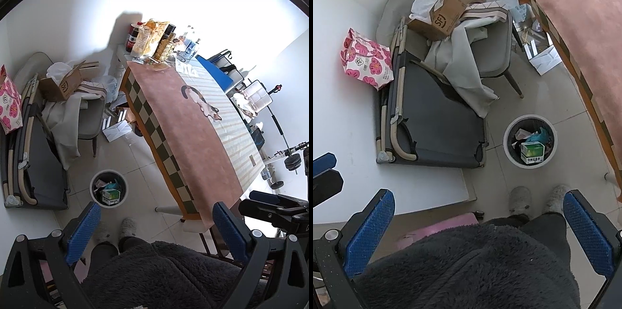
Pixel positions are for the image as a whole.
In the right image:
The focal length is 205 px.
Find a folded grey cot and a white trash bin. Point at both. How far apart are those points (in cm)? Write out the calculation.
Folded grey cot: at (430, 120), depth: about 81.1 cm
White trash bin: at (509, 155), depth: about 91.5 cm
Gap across the image: about 36.8 cm
Depth gap = 91.5 - 81.1 = 10.4 cm
Total distance = sqrt(gap across the image^2 + depth gap^2) = sqrt(36.8^2 + 10.4^2) = 38.2 cm
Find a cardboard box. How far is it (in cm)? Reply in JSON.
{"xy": [447, 11], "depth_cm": 73.8}
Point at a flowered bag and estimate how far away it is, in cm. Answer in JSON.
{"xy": [366, 64], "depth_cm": 57.2}
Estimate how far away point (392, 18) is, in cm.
75.6
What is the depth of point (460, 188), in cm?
110.1
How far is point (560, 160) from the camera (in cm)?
104.9
